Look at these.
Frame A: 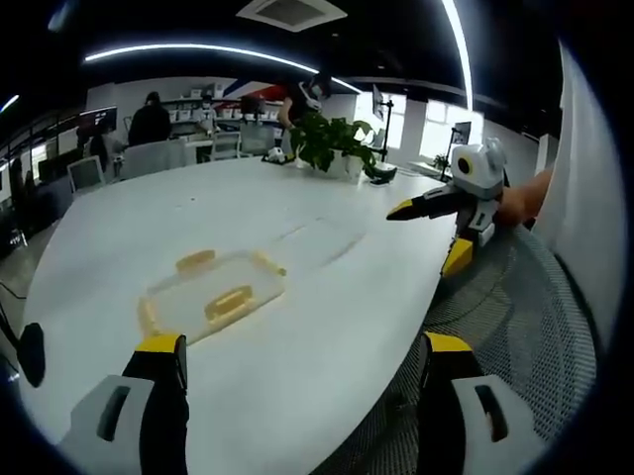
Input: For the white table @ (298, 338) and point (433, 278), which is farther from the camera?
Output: Point (433, 278).
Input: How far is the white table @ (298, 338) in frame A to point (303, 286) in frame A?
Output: Roughly 3.3 inches.
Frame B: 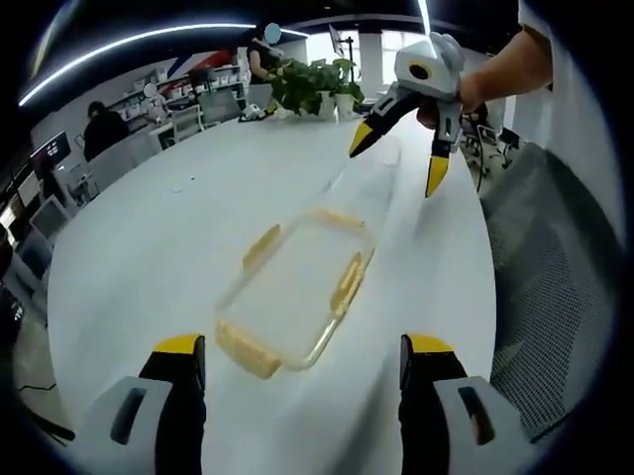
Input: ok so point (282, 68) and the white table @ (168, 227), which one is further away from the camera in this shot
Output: Point (282, 68).
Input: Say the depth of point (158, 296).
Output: Roughly 7.8 inches.
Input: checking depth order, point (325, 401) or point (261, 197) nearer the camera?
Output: Point (325, 401).
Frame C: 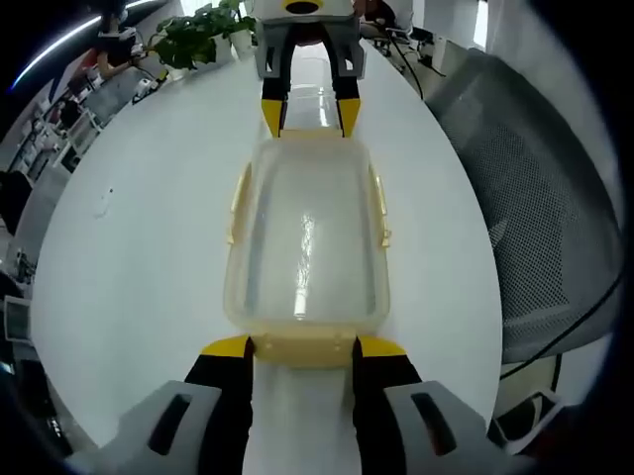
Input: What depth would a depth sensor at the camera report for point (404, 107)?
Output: Roughly 11.1 inches.
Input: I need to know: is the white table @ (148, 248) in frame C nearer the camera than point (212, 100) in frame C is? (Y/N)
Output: Y.
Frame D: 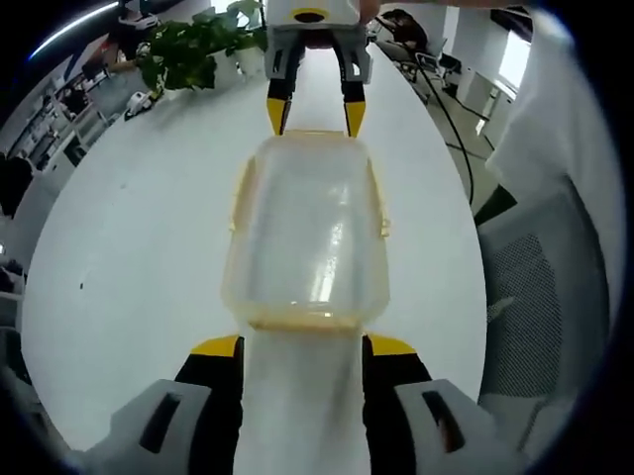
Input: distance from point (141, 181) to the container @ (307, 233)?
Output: Roughly 13.1 inches.
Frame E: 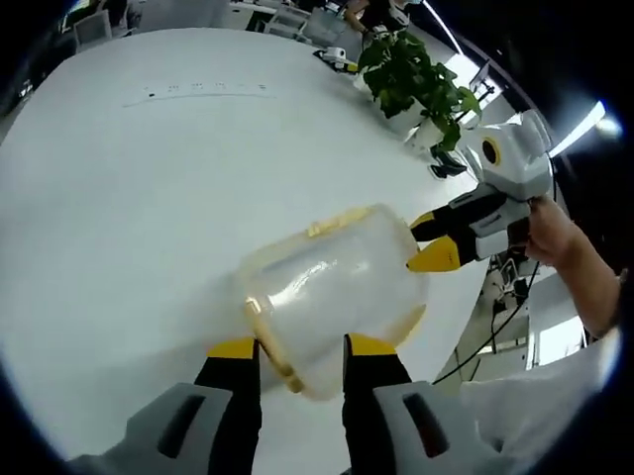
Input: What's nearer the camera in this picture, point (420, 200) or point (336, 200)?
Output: Point (336, 200).
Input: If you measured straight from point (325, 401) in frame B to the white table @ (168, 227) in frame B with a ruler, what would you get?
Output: Roughly 13.2 inches.
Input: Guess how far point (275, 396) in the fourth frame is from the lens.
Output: Roughly 5.8 inches.
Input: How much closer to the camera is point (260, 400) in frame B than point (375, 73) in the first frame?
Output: 149.6 inches.
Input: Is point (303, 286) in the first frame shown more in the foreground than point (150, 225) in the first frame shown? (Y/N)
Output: Y.
